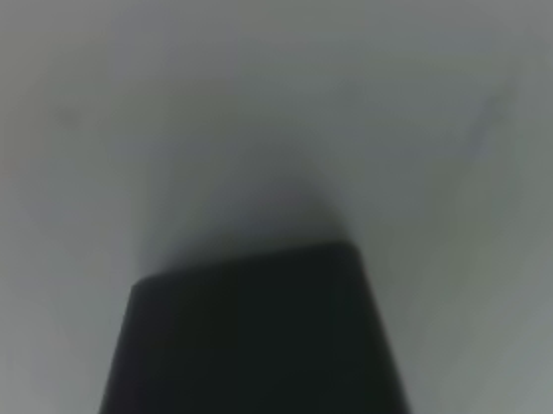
is the spot at pixel (x=486, y=147) closer than 10 centimetres to the camera
Yes or no?
no

Camera-wise, the spot at pixel (x=282, y=405) or the spot at pixel (x=508, y=117), which is closer?
the spot at pixel (x=282, y=405)

Depth of the spot at pixel (x=26, y=379) from the viewer? (Unit: centimetres)
16.6 centimetres

